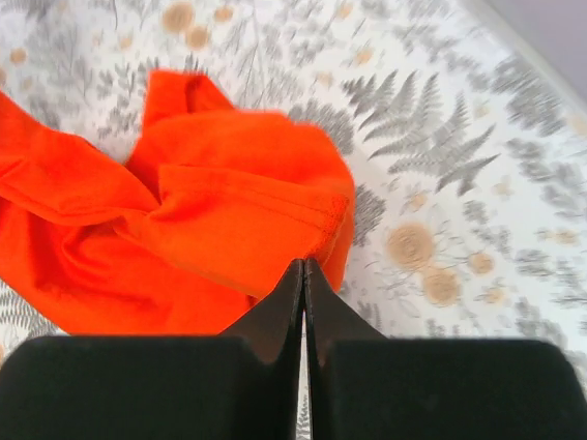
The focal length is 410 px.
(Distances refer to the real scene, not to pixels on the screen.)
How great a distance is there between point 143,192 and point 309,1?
10.29 inches

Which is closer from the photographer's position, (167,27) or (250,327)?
(250,327)

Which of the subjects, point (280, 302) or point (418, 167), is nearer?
point (280, 302)

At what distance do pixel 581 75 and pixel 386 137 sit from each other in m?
0.174

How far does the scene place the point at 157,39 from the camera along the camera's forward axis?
45.6 centimetres

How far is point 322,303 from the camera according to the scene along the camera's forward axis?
100mm

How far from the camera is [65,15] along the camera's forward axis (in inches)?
19.57

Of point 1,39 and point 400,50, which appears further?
point 1,39

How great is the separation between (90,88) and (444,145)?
38.7 centimetres

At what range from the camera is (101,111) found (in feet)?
1.478

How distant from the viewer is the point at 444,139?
1.173ft

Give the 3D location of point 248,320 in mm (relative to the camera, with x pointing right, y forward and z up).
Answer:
(-10, 90, -22)

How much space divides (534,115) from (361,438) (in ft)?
1.284

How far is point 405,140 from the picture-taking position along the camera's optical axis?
366mm

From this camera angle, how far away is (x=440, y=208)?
1.132 ft

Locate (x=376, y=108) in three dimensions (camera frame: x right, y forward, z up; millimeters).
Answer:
(78, 379, 105)

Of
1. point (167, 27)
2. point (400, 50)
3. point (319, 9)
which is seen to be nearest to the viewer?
point (400, 50)

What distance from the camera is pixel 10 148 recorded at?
0.347 meters

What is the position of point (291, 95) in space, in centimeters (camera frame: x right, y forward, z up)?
(-0.2, 40.2, 12.3)

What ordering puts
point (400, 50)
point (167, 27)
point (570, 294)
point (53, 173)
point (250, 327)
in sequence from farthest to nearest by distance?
point (167, 27)
point (400, 50)
point (53, 173)
point (570, 294)
point (250, 327)

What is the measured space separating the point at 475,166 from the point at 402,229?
8.5 centimetres

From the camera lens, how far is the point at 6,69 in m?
0.498

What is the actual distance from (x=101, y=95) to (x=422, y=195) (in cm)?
36.1
